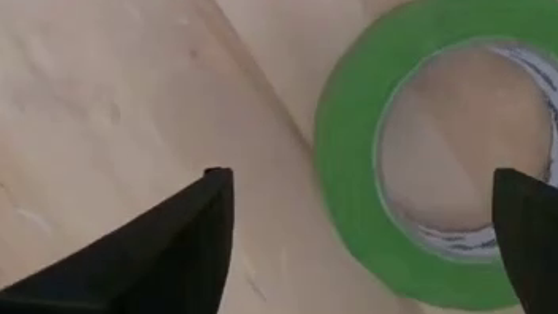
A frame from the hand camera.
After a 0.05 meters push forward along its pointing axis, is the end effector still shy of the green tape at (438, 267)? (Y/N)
Y.
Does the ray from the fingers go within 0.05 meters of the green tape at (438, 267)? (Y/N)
N.
